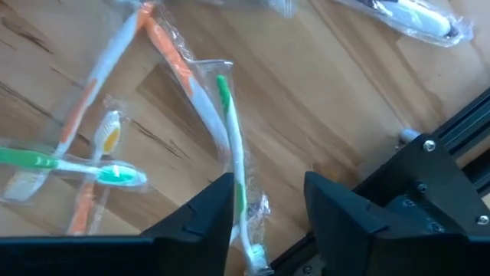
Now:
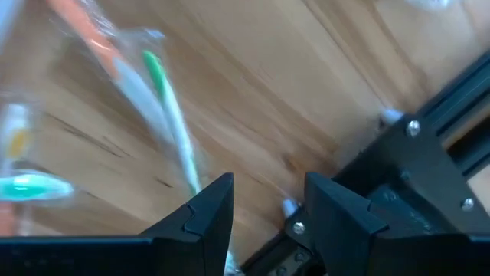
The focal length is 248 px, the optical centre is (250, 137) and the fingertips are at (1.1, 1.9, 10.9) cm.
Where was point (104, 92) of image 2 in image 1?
[177, 104]
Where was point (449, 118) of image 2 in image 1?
[461, 139]
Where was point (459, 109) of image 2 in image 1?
[470, 132]
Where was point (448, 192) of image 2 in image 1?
[462, 204]
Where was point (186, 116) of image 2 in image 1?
[240, 126]
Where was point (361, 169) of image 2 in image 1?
[382, 180]
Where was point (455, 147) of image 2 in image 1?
[469, 166]
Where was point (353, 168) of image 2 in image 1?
[374, 179]
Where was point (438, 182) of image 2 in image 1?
[452, 195]
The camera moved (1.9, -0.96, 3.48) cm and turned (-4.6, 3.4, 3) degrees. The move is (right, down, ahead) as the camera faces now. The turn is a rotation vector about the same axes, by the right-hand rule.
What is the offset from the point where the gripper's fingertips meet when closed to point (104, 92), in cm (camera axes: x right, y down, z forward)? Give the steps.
Match in image 1: (177, 104)
Lens distortion: small
Corrected for the turn = (177, 104) rotated by (4.6, -3.4, -3) degrees = (157, 87)
Disparity in x = 157 − 104 = 53 px
Pixels from centre = 157 − 250 = -93 px
Depth = (focal length × move right − pixels from centre × move ahead) ÷ disparity = (248 × 1.9 − (-93) × 3.48) ÷ 53 = (471.2 − (-323.64)) ÷ 53 = 794.84 ÷ 53 = 15.0 cm
Right of the camera = (x − centre x) × depth ÷ focal length = (104 − 250) × 15.0 ÷ 248 = -8.8 cm
Down from the camera = (y − centre y) × depth ÷ focal length = (92 − 137) × 15.0 ÷ 248 = -2.7 cm
Offset = (right, down, depth) − fingertips = (-8.8, -2.7, 15.0) − (1.1, 1.9, 10.9) = (-9.9, -4.6, 4.1) cm
Between the fingers? no
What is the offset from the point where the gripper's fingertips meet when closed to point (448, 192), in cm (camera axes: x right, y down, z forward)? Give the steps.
Match in image 1: (462, 204)
Lens distortion: small
Corrected for the turn = (462, 204) rotated by (4.6, -3.4, -3) degrees = (437, 170)
Disparity in y = 170 − 192 = -22 px
Pixels from centre = 170 − 137 = 33 px
Depth = (focal length × move down − pixels from centre × move ahead) ÷ disparity = (248 × (-0.96) − 33 × 3.48) ÷ (-22) = (-238.08 − 114.84) ÷ (-22) = -352.92 ÷ (-22) = 16.0 cm
Right of the camera = (x − centre x) × depth ÷ focal length = (448 − 250) × 16.0 ÷ 248 = 12.8 cm
Down from the camera = (y − centre y) × depth ÷ focal length = (192 − 137) × 16.0 ÷ 248 = 3.5 cm
Offset = (right, down, depth) − fingertips = (12.8, 3.5, 16.0) − (1.1, 1.9, 10.9) = (11.7, 1.6, 5.1) cm
Between the fingers? no
